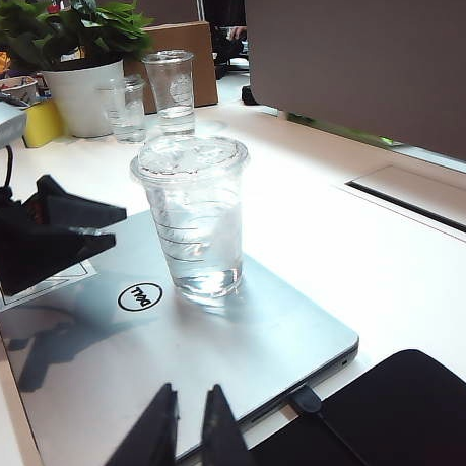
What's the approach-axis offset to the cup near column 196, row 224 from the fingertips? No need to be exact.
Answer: about 0.25 m
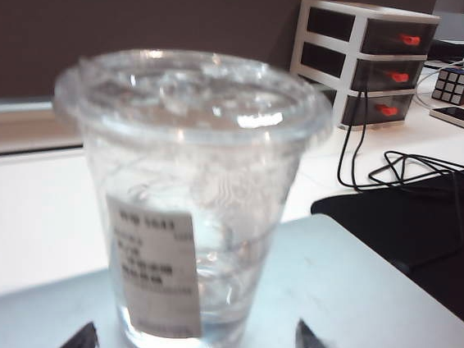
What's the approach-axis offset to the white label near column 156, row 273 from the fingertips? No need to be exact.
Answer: about 0.04 m
